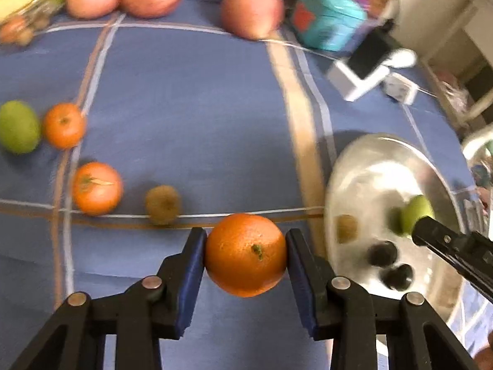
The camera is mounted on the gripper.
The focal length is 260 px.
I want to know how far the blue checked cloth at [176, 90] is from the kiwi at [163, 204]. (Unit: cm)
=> about 11.7 centimetres
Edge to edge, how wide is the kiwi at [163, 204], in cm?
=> about 2.5 centimetres
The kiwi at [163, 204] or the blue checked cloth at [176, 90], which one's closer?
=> the kiwi
